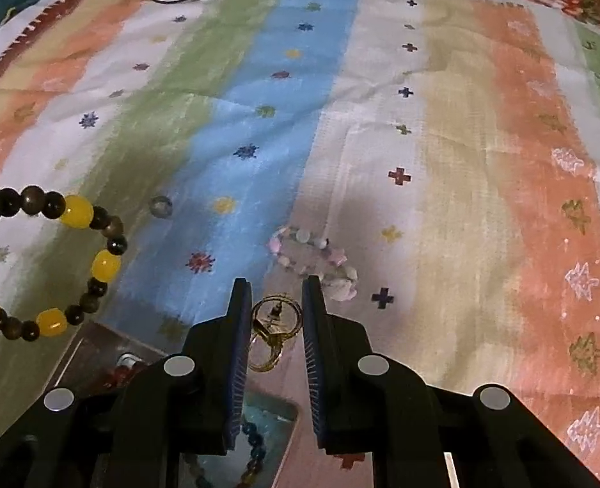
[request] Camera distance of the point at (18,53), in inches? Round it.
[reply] That's 19in.
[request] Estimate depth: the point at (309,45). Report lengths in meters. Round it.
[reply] It's roughly 0.44m from the lens.
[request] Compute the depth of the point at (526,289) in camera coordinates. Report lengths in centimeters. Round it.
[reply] It's roughly 28cm from the lens.
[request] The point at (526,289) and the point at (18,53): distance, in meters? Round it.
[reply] I get 0.77m.
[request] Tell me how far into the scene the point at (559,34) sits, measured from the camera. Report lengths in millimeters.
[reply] About 479mm from the camera.
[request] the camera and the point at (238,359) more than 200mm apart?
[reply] no
